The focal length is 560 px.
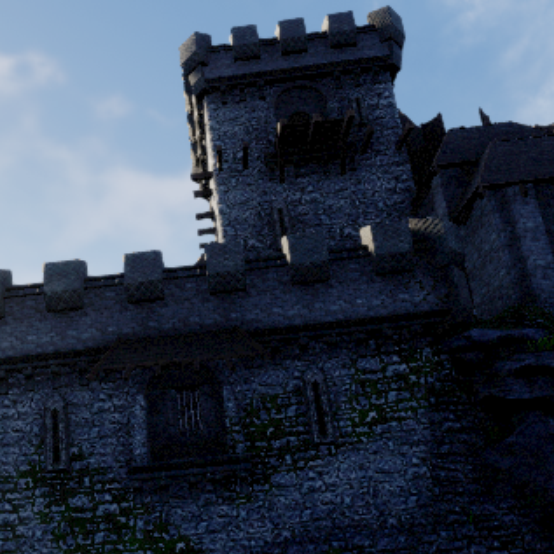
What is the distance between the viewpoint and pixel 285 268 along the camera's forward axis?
21.2 metres

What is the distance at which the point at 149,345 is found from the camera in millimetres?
19310

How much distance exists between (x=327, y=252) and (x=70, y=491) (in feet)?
40.7

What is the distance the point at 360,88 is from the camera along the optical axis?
32.4m

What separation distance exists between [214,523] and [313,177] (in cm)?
1839

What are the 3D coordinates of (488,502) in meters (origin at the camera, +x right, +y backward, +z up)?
(6.79, -18.30, -7.35)

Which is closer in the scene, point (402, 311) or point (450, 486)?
point (450, 486)

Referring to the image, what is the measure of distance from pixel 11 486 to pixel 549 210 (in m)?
22.0

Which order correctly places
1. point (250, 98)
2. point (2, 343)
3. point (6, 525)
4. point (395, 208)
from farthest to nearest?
point (250, 98)
point (395, 208)
point (2, 343)
point (6, 525)

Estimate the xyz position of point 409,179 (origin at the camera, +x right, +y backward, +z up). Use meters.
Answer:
(6.34, -30.33, 4.56)

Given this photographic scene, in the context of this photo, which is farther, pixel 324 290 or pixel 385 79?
pixel 385 79

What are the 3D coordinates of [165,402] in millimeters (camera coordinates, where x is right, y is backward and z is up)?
(-4055, -19495, -4553)

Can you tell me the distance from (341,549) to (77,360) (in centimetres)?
1110

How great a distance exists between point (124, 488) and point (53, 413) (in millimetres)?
3759

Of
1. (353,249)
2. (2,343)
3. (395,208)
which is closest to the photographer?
(2,343)

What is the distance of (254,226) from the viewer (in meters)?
28.6

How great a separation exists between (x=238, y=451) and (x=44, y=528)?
7.14 meters

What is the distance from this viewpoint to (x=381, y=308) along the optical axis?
68.1 ft

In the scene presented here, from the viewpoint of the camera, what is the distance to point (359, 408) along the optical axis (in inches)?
771

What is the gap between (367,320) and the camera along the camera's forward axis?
810 inches

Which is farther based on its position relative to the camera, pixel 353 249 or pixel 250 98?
pixel 250 98

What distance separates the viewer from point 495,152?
83.2ft

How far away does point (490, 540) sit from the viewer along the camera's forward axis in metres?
17.6
